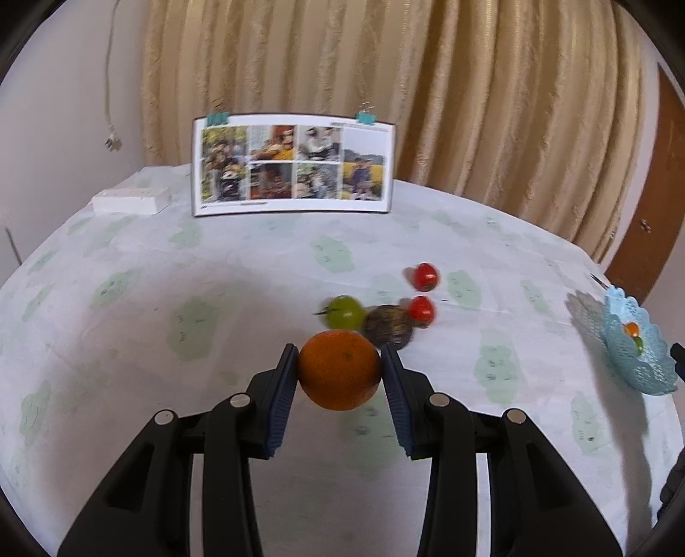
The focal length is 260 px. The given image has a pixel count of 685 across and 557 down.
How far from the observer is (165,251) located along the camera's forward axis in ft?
0.85

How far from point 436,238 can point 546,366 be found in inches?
9.17

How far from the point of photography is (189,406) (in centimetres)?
13.8

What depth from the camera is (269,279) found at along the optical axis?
24.6 centimetres

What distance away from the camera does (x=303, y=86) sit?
640 millimetres

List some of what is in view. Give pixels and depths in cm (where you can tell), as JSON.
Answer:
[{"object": "dark round fruit", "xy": [388, 327], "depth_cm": 19.2}, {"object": "green fruit", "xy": [343, 312], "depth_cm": 19.8}, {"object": "tablecloth", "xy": [129, 343], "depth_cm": 16.1}, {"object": "blue basket", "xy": [638, 356]}]

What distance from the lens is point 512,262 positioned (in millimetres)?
343

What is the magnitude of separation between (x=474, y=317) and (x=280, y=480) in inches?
8.90

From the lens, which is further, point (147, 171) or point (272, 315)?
point (147, 171)

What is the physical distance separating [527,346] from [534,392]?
5.8 cm

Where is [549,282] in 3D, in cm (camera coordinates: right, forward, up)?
(33.4, 32.0, -0.1)

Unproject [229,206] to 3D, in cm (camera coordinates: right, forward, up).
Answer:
(-15.3, 33.5, 10.6)

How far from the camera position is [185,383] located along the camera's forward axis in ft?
0.49

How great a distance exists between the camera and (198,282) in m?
0.23

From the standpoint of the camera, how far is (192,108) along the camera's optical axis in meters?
0.65

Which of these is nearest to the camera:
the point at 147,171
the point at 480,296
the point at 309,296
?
the point at 309,296

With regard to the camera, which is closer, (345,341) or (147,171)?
(345,341)

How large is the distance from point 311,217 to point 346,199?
0.203 ft
